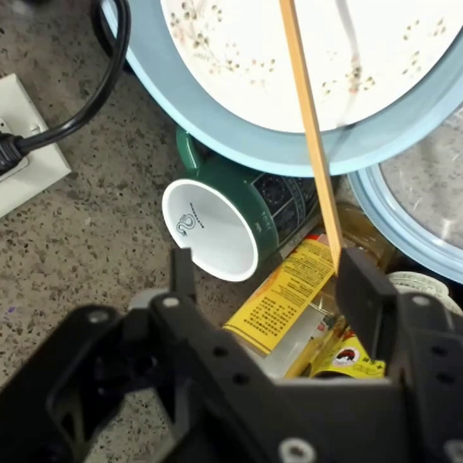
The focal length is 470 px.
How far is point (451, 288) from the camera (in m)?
0.34
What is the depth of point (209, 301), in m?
0.42
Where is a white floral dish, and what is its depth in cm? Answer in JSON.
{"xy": [375, 40], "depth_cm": 23.2}
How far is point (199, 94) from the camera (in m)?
0.31
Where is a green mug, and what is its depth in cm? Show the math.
Position in the image: (235, 208)
Edges: (165, 190), (290, 237)
Size in pixels = sqrt((290 - 165)^2 + (237 - 190)^2) = 134 px
Physical size ≈ 9.5 cm
Distance = focal length * physical size / size in pixels = 470 * 9.5 / 134 = 33.3 cm
